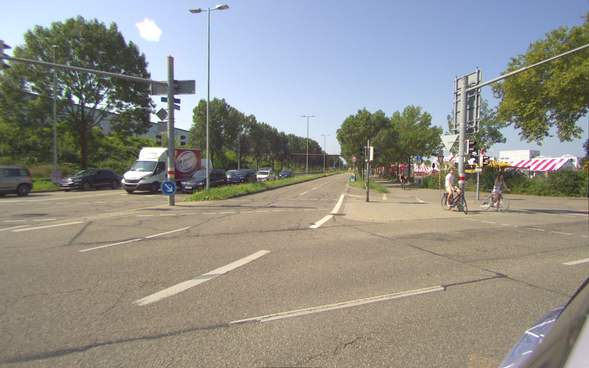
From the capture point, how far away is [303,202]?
52.1 ft

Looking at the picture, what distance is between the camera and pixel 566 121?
23.9m

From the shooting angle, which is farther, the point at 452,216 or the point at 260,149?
the point at 260,149

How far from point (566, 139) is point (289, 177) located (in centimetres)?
2518

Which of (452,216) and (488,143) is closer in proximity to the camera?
(452,216)

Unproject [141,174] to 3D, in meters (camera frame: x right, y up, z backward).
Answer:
(-9.14, 0.34, -18.65)

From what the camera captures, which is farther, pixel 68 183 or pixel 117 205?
pixel 68 183

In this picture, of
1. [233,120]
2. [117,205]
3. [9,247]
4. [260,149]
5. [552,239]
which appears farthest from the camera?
[260,149]

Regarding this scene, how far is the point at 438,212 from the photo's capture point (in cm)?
1266

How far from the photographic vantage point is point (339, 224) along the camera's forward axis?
9145mm

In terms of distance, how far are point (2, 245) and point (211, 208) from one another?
7.07 metres

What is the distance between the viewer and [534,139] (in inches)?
1021

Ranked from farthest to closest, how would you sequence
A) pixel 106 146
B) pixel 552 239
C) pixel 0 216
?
1. pixel 106 146
2. pixel 0 216
3. pixel 552 239

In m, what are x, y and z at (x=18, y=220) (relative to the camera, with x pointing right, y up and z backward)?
(-8.13, -1.14, -9.09)

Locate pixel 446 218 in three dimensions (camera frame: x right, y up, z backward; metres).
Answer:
(5.48, -1.29, -10.71)

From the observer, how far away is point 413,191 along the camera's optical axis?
27.3 m

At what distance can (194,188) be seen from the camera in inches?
775

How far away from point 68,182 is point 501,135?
34091 millimetres

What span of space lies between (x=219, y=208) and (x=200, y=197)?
13.4ft

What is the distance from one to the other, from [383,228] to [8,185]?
19.6 m

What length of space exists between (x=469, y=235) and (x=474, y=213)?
5.61m

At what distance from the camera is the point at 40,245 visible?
6.24 m

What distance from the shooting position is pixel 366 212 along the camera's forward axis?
12023mm
